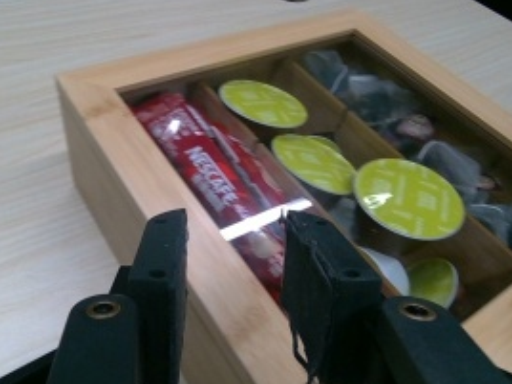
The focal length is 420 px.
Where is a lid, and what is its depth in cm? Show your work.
Position in the image: (409, 199)
Edges: (358, 174), (461, 225)
Size in pixels = sqrt((461 - 358)^2 + (225 - 174)^2) = 115 px
Actual size ≈ 5.3 cm
Distance from the camera = focal length * actual size / size in pixels = 420 * 5.3 / 115 = 19.4 cm
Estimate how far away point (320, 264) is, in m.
0.08
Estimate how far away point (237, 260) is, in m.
0.16
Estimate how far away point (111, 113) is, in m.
0.20
